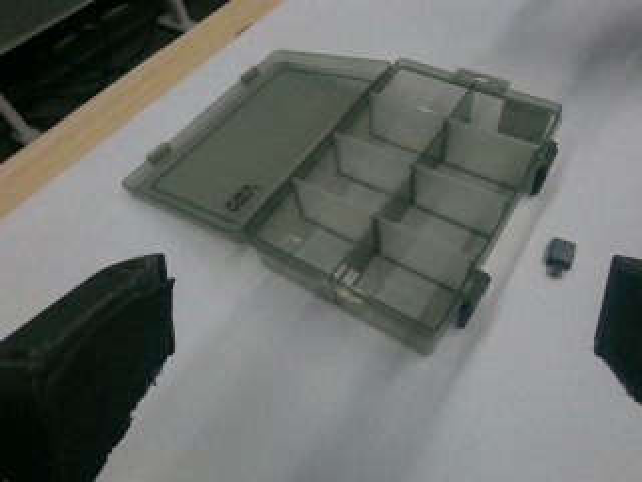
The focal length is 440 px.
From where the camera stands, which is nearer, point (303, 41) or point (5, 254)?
point (5, 254)

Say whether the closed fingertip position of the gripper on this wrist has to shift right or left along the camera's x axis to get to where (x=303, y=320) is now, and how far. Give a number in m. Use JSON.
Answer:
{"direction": "left", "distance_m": 0.026}

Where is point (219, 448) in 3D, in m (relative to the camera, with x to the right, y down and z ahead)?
(-0.055, 0.113, 0.239)

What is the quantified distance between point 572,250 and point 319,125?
0.699ft

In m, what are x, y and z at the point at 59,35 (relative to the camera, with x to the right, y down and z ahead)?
(-1.020, -0.804, 1.750)

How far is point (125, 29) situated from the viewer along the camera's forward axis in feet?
6.11

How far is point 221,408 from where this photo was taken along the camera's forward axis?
0.826 feet

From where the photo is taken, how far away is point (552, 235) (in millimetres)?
284

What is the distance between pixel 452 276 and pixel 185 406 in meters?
0.17

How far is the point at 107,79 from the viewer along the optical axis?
1.66 m

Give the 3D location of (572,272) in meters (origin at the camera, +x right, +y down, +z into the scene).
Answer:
(0.160, 0.020, 0.267)

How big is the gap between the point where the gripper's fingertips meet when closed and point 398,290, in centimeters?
16.8

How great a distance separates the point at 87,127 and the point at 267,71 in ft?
0.62

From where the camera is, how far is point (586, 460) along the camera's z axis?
0.21 m

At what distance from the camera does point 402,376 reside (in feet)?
0.81

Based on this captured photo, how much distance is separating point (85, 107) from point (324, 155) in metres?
0.30

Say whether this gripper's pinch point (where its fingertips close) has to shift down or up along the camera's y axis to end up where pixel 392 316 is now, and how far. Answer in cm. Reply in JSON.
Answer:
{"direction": "down", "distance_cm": 3.2}

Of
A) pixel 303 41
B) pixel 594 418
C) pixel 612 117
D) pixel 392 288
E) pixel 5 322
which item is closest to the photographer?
pixel 594 418

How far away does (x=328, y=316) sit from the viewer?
0.27 meters

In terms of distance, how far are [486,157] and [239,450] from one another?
24.4 cm

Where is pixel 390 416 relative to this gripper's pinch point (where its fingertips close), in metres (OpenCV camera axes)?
(0.022, 0.088, 0.122)

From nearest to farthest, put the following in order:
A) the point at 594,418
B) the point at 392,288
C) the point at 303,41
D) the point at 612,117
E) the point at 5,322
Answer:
the point at 594,418, the point at 392,288, the point at 5,322, the point at 612,117, the point at 303,41

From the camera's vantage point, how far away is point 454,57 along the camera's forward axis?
40.7cm

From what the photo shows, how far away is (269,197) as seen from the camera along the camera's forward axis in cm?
28.5

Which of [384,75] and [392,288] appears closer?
[392,288]

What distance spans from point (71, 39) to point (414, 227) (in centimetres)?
200.8

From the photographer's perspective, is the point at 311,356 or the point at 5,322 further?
the point at 5,322
